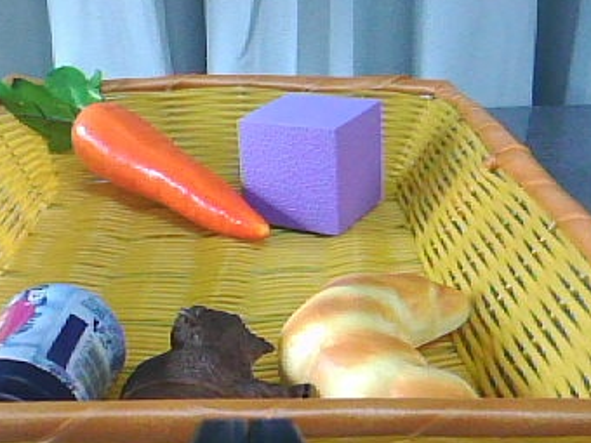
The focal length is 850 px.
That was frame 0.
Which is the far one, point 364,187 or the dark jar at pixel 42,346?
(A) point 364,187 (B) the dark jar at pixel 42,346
A
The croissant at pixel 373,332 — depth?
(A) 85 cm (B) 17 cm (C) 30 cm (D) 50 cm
C
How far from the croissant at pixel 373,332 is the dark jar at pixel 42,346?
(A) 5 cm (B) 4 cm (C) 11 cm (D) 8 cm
C
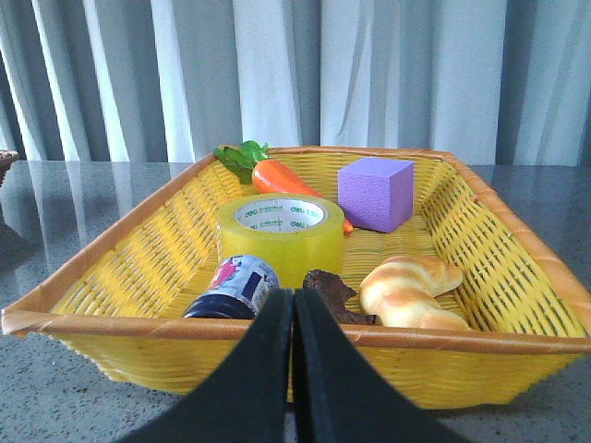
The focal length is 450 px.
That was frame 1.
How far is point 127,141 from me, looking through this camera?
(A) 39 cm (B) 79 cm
B
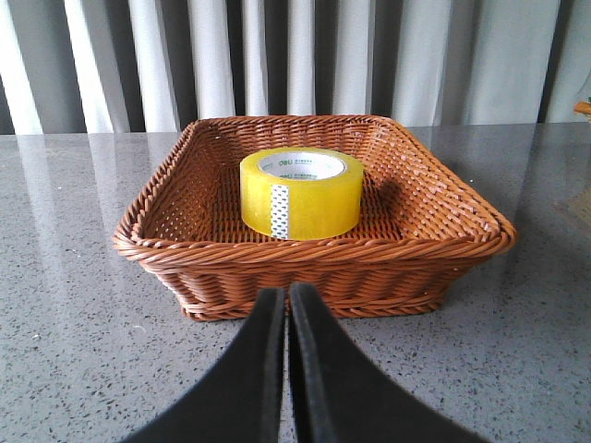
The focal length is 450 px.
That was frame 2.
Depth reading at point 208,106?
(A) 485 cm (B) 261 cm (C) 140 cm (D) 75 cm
D
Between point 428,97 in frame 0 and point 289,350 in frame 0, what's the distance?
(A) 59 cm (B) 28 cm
B
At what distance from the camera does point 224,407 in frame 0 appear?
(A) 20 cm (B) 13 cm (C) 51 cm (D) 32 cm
A
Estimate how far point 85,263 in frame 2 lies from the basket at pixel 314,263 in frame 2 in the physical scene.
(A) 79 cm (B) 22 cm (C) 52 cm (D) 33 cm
B
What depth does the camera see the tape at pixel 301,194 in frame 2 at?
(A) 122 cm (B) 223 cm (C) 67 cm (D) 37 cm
D
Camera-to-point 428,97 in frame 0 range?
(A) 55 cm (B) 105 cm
A
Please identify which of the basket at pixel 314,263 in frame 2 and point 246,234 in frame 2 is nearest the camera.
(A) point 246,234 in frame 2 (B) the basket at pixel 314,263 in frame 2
B
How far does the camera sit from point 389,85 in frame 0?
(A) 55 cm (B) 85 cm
A
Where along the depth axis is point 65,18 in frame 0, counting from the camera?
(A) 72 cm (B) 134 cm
A
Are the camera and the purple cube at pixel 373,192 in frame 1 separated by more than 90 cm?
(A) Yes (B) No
B
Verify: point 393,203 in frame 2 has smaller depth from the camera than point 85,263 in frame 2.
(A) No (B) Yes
A
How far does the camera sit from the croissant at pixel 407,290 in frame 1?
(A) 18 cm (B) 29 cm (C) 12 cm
B
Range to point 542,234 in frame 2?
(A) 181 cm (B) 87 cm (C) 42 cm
C
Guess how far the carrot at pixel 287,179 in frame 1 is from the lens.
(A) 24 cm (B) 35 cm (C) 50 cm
C
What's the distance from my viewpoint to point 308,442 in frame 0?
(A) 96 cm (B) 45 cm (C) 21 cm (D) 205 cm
C
